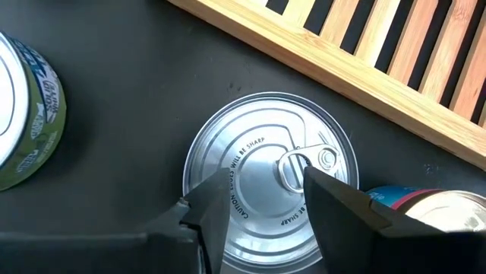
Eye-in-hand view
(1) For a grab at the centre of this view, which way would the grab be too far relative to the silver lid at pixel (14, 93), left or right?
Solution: Right
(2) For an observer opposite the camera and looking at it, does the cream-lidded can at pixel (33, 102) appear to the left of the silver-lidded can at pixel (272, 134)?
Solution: No
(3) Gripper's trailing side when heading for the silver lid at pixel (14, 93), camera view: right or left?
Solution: Right
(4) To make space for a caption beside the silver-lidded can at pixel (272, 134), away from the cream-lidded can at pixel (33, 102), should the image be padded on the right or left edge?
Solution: Right
